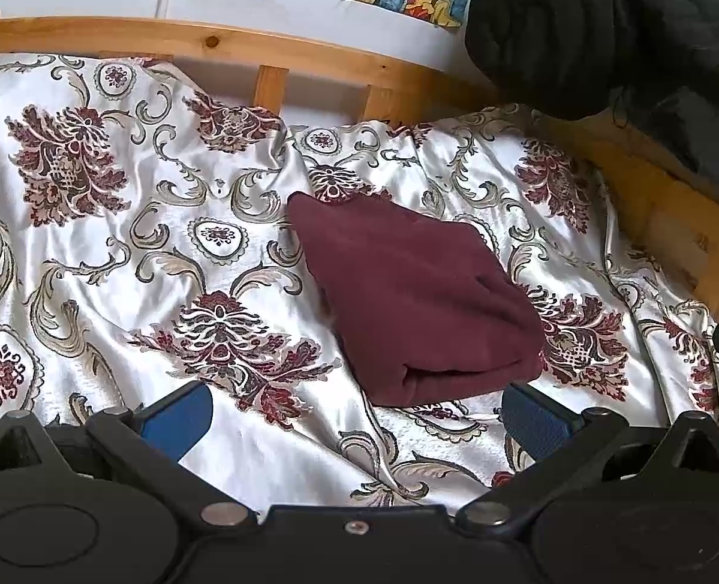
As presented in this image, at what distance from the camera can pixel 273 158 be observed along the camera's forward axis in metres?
0.573

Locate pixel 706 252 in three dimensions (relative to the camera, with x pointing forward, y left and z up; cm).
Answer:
(51.4, -51.3, 5.3)

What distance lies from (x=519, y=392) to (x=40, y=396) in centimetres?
26.2

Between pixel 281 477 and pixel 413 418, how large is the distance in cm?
10.9

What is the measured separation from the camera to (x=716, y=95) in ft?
1.228

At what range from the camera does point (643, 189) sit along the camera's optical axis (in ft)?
1.991

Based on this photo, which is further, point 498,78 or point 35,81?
point 498,78

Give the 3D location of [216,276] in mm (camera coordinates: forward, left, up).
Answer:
(400, 132, 14)

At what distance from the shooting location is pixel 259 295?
0.402 meters

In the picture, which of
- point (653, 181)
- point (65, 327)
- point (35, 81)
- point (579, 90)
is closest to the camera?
point (65, 327)

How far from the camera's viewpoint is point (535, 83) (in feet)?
1.745

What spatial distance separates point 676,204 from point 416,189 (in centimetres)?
41.3

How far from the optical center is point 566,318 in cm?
46.8

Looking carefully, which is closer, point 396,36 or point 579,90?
point 579,90

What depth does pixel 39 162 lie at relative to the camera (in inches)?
13.82

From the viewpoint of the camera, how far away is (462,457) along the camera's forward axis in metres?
0.293

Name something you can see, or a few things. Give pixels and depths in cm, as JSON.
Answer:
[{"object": "small maroon garment", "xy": [412, 295], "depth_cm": 40.0}, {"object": "floral satin bedspread", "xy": [71, 235], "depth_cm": 35.8}, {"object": "wooden bed rail", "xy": [232, 44], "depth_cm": 58.5}]

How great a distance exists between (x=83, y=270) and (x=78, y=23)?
445mm
